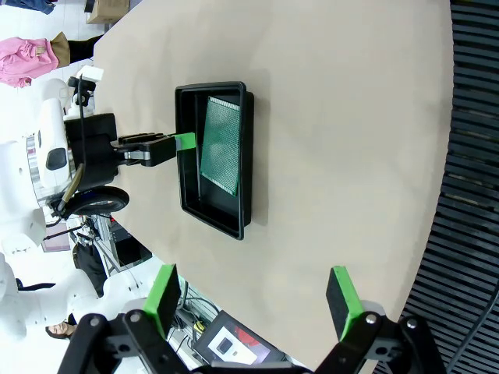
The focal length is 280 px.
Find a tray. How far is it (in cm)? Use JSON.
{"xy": [249, 156], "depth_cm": 32.4}
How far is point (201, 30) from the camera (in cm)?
34.3
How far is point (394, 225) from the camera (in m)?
0.23
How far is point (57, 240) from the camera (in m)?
2.51
